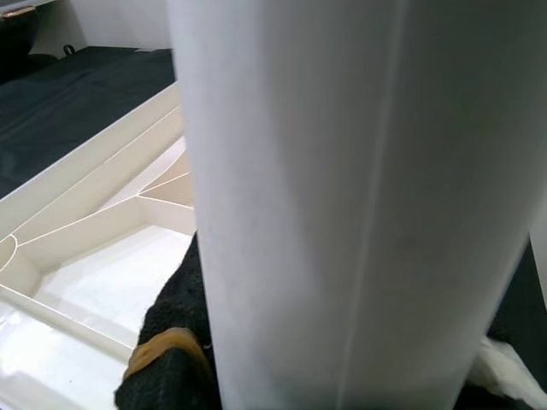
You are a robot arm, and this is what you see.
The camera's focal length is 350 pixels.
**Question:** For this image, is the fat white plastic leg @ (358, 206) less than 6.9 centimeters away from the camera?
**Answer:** Yes

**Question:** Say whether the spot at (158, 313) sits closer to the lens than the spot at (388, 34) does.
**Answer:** No

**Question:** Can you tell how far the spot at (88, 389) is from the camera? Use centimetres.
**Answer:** 19.6 centimeters

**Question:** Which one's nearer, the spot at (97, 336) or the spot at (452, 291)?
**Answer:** The spot at (452, 291)

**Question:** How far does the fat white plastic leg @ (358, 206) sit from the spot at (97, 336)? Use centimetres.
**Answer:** 22.0 centimeters

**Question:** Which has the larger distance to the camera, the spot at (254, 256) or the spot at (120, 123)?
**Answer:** The spot at (120, 123)

